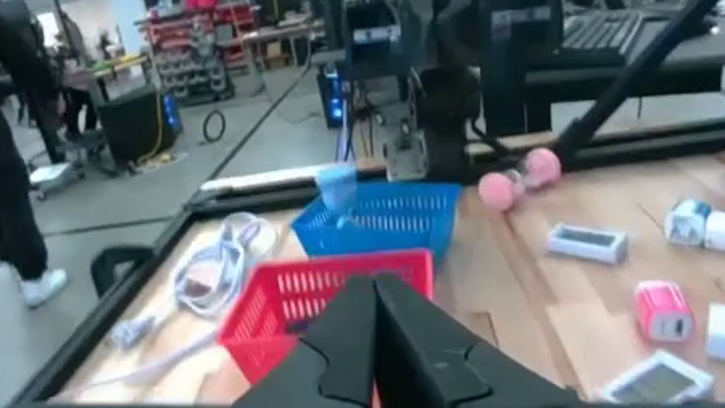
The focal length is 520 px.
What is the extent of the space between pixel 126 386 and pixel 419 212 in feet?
1.064

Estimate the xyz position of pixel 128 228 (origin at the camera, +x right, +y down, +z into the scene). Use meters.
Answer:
(-1.433, 0.147, 3.088)

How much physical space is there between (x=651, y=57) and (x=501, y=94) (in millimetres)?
350

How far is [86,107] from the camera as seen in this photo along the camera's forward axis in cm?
415.4

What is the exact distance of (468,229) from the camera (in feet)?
1.892

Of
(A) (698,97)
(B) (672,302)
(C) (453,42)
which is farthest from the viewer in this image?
(A) (698,97)

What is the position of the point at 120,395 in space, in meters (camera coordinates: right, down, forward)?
(-0.195, 0.154, 0.405)

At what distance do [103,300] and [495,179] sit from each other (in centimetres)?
44.8

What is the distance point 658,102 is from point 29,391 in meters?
0.951

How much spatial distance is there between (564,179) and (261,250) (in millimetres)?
379

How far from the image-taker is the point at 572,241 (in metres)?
0.496

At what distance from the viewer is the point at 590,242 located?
490 millimetres

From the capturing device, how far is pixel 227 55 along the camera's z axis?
4.963 m

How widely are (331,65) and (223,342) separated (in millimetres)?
831

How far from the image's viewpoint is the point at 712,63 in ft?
2.781

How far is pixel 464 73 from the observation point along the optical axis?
63.0 cm

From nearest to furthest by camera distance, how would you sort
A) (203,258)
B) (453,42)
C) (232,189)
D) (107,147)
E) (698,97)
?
(453,42) < (203,258) < (232,189) < (698,97) < (107,147)

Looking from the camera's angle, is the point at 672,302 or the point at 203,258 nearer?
the point at 672,302

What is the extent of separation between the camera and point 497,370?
0.067 meters

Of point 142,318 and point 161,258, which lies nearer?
point 142,318

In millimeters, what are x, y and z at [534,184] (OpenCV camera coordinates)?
(206, -24, 646)

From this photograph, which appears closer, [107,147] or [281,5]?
[107,147]

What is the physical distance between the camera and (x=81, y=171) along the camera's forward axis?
13.916 feet
